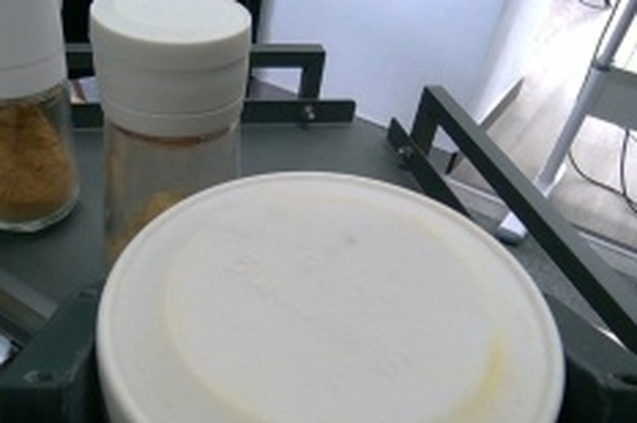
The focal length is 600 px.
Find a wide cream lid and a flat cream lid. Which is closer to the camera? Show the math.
Wide cream lid: pixel (329, 367), depth ≈ 6.8 cm
Flat cream lid: pixel (168, 85), depth ≈ 19.2 cm
Compare the depths: 6.8 < 19.2
Closer: wide cream lid
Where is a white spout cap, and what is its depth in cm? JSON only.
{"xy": [1, 85], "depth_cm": 24.6}
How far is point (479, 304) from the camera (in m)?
0.076
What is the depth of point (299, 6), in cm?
191.0
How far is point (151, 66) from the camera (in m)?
0.188
